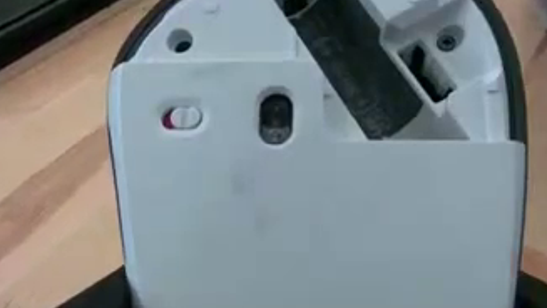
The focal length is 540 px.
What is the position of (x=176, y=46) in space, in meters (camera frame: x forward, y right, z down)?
(0.087, -0.015, -0.017)

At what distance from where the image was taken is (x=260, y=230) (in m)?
0.078

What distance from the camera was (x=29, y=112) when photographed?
1.049 feet

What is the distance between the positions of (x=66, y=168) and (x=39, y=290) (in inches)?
3.04

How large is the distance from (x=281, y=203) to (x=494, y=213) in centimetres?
3.0

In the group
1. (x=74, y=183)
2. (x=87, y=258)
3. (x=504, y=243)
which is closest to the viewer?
(x=504, y=243)

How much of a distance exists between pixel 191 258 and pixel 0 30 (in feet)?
1.143

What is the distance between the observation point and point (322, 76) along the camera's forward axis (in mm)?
78

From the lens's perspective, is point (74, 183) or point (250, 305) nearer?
point (250, 305)

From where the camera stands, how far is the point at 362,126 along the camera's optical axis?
8.2cm

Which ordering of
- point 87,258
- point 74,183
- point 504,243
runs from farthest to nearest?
point 74,183
point 87,258
point 504,243

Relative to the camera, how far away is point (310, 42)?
8.5cm

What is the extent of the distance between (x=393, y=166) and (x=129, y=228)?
0.130 feet

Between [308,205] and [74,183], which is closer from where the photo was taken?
[308,205]

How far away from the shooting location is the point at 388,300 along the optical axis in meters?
0.077

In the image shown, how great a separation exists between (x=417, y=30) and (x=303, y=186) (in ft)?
0.098

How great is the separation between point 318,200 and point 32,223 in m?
0.211

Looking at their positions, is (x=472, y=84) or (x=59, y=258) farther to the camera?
(x=59, y=258)

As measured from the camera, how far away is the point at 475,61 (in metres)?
0.082

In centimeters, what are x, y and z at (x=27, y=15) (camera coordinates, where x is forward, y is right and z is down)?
(38.0, -17.3, -9.7)

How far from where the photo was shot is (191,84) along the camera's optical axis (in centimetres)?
7.9

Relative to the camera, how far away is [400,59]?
0.275 feet

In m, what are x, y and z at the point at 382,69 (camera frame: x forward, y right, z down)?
(0.083, 0.016, -0.013)
